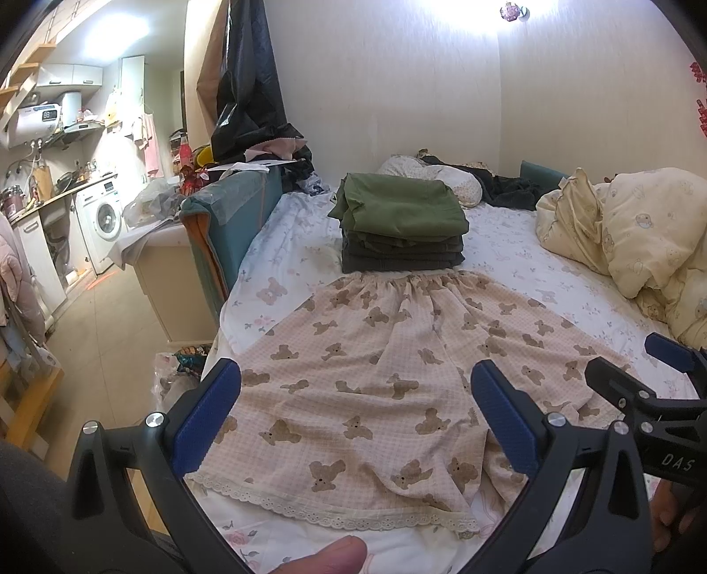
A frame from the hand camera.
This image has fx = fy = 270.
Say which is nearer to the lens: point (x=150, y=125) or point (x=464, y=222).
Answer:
Point (x=464, y=222).
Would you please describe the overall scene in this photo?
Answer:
A bed with a floral white sheet fills the middle of the view, with a pink teddy bear-print garment spread out on it and a stack of folded green and dark clothes behind. Cream bedding is bunched up on the right, and a narrow kitchen area is visible on the left. Black gripper jaws with blue pads reach in from the bottom of the frame.
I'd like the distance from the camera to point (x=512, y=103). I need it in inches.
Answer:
48.2 inches.
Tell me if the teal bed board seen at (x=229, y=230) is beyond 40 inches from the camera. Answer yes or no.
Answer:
No.
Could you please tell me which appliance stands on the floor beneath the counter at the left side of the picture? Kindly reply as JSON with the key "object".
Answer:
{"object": "washing machine"}
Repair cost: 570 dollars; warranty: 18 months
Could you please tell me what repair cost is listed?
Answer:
570 dollars
